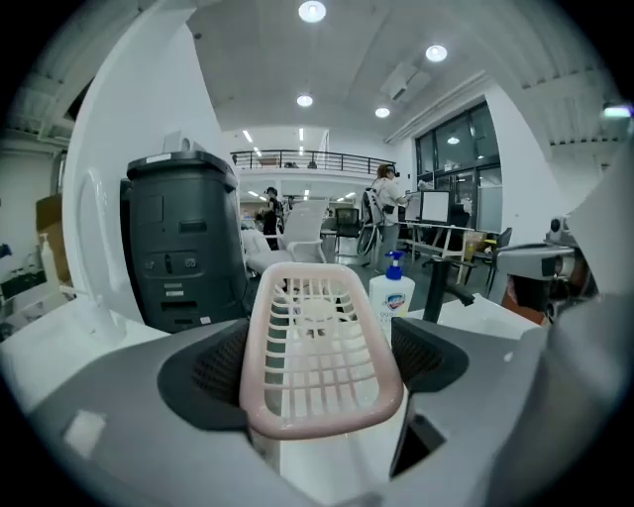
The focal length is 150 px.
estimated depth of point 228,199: 67cm
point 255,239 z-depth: 131cm
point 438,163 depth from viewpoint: 393cm
